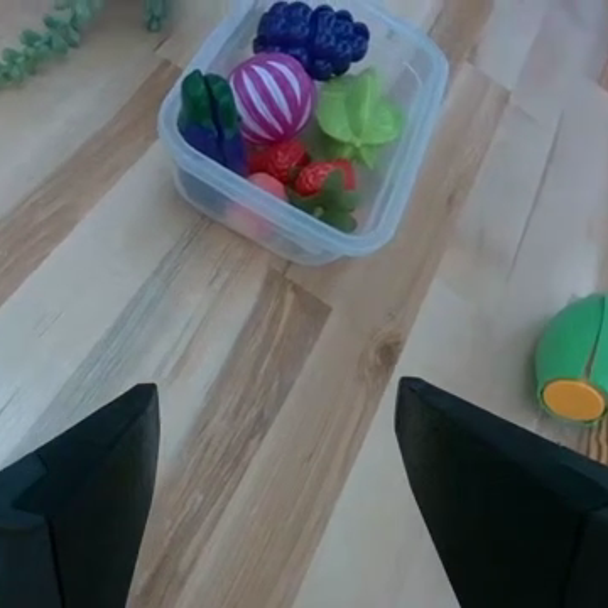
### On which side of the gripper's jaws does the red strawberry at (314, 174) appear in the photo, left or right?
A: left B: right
B

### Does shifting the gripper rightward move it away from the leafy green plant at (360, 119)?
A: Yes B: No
B

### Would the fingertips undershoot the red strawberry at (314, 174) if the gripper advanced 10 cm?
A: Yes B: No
A

